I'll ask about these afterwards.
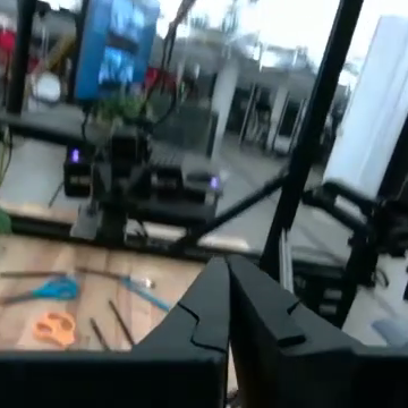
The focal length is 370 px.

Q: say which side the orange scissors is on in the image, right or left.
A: Left
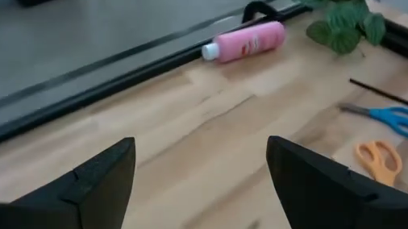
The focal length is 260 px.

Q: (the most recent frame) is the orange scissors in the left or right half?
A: Right
